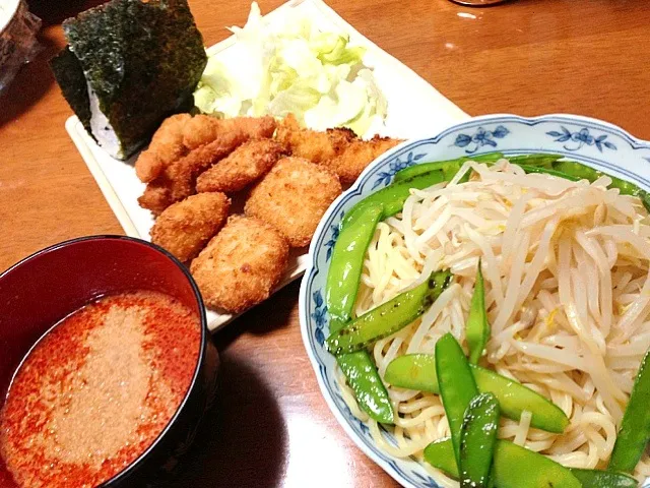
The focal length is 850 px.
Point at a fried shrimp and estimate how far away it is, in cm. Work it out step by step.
Position in the image: (196, 157)
Endpoints: (138, 198), (271, 117)
Apparent span = √((271 − 138)² + (198 − 117)²) = 156 px
Actual span ≈ 8.0 cm
Distance = focal length × actual span ÷ apparent span = 850 × 8.0 ÷ 156 = 43.6 cm
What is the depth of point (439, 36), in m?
0.505
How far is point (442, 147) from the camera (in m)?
0.384
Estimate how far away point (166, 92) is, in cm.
45.5
